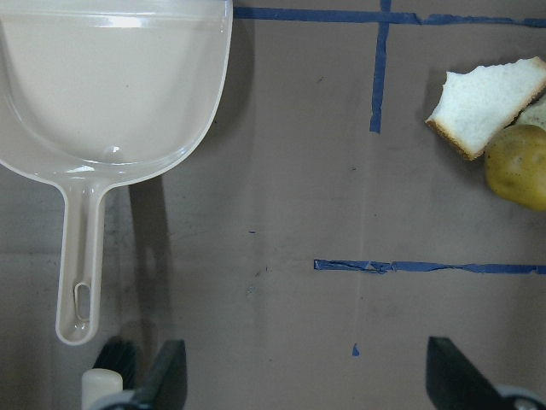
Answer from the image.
A scan reads the image's pixels row by row starting from the top. Which does it reach first, the handle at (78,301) or the cream dustpan?
A. the cream dustpan B. the handle
=> A
If you stood in front of the camera facing into its lens, which hand would be on the side of the cream dustpan: left or right?
A. left B. right
=> B
With y pointing up, when moving the mouse from the cream dustpan to the handle, is the vertical offset negative or positive?
A. negative B. positive
=> A
Turning the image 90 degrees counterclockwise, in which half would the cream dustpan land, bottom or top?
A. top B. bottom
=> B
To tow the handle toward the nearer side edge of the picture, do you pull it right?
A. yes B. no
=> B
